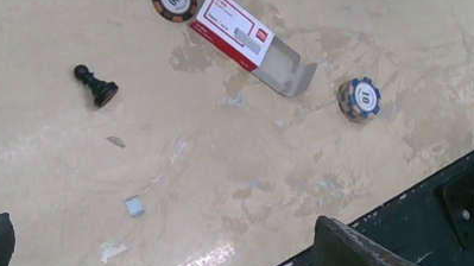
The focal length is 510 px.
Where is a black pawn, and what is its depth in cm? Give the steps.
Pixel: (103, 89)
Opposite edges: (77, 66), (110, 98)
Apparent span = sqrt((110 - 77)^2 + (98 - 66)^2) = 46 px
Actual span ≈ 3.4 cm
Distance from the camera = focal length * actual span / apparent span = 510 * 3.4 / 46 = 37.7 cm
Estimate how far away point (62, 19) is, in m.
0.370
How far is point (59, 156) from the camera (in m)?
0.354
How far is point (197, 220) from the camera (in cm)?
39.4
